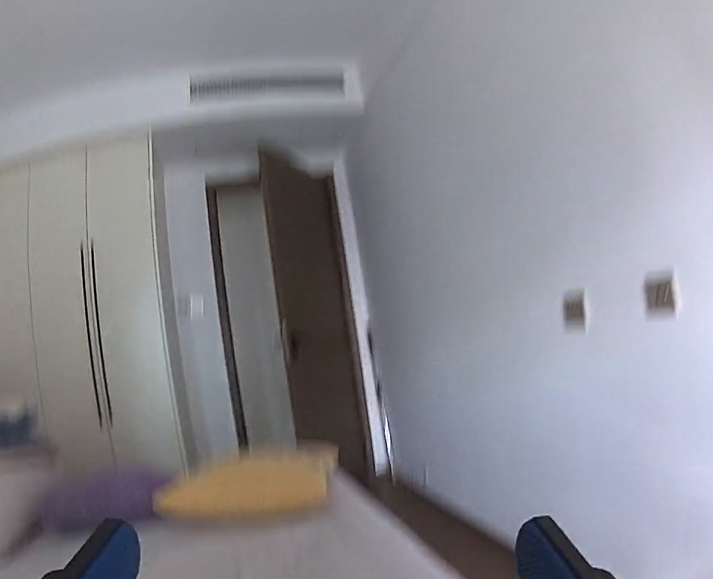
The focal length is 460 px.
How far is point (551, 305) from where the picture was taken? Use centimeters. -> 161.2
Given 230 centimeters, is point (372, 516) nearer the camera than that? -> yep
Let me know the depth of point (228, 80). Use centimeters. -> 300.5
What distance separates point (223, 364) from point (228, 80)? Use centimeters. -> 211.5
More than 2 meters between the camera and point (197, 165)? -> yep
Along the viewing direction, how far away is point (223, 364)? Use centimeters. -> 330.7
